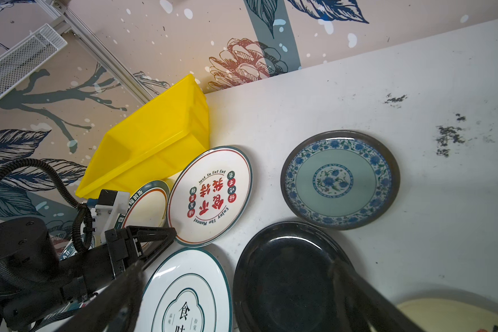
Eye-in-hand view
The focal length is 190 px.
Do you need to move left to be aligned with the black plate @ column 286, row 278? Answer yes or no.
No
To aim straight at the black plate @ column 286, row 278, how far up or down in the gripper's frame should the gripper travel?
14.3 cm down
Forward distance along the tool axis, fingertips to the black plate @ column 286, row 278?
9.4 cm
